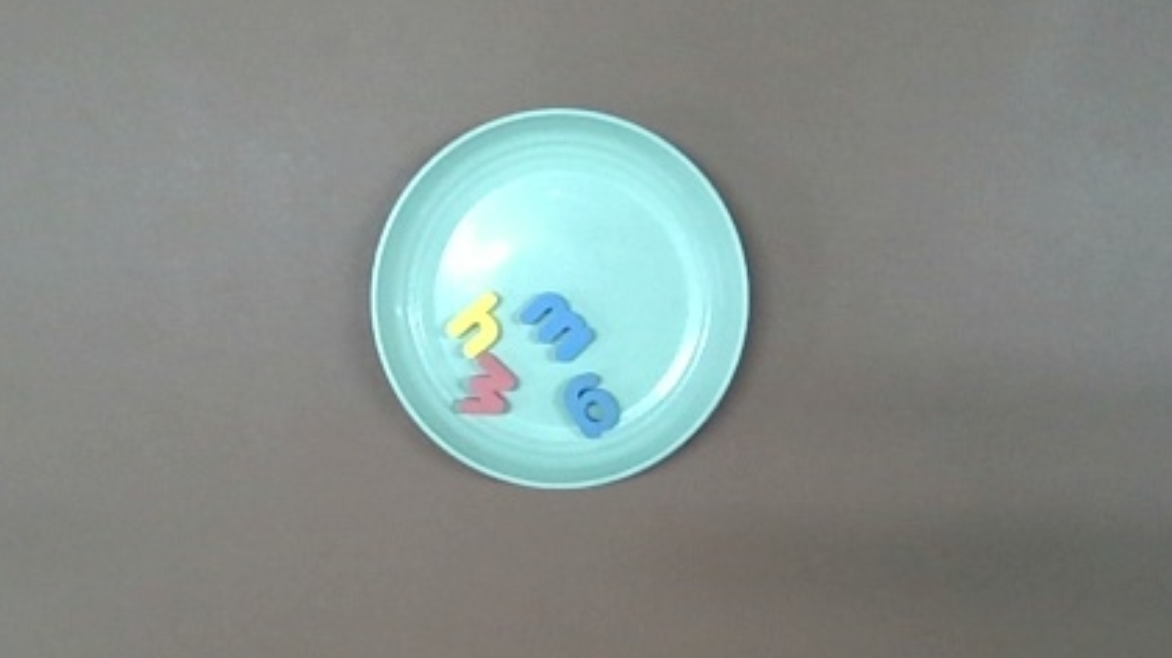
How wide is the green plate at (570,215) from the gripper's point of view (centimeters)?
Probably around 19.8 centimeters.
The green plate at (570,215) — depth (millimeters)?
It's about 583 millimeters away.
